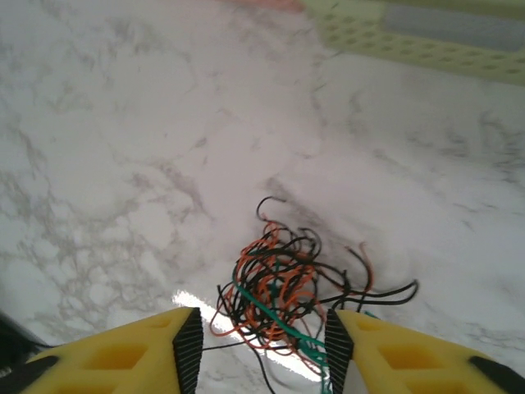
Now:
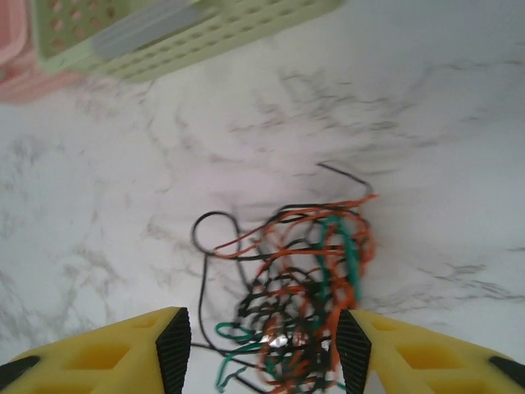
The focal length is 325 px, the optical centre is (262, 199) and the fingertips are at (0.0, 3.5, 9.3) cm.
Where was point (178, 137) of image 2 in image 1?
[345, 117]
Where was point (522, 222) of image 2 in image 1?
out of view
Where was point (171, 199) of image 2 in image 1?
[309, 167]
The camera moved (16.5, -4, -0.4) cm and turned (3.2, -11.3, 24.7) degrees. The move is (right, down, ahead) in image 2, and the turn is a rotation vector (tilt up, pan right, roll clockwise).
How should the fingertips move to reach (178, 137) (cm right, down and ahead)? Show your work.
Same point in image 1: (345, 117)
Lens distortion: small
Without the rotation = (345, 117) rotated by (-3.2, 11.3, -24.7) degrees = (372, 89)
Parallax in x = 372 − 178 = 194 px
Pixels from centre = 372 − 262 = 110 px
Depth = (focal length × move right − pixels from centre × move ahead) / parallax = (325 × 16.5 − 110 × (-0.4)) / 194 = (5362.5 − (-44)) / 194 = 5406.5 / 194 = 27.9 cm
Right of the camera = (x − centre x) × depth / focal length = (178 − 262) × 27.9 / 325 = -7.2 cm
Down from the camera = (y − centre y) × depth / focal length = (137 − 199) × 27.9 / 325 = -5.3 cm
From the fingertips = (right, down, depth) − fingertips = (-7.2, -5.3, 27.9) − (0.0, 3.5, 9.3) = (-7.2, -8.8, 18.6) cm
If I closed now, would that point be between the fingertips? no
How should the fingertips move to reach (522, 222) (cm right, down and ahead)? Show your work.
Same point in image 1: out of view, so can't triangulate
Depth by eye ≈ 16.3 cm
Right of the camera ≈ 13.2 cm
Down from the camera ≈ 1.1 cm
From the fingertips = (right, down, depth) − fingertips = (13.2, 1.1, 16.3) − (0.0, 3.5, 9.3) = (13.2, -2.4, 7.0) cm
If I closed now, would that point be between the fingertips? no
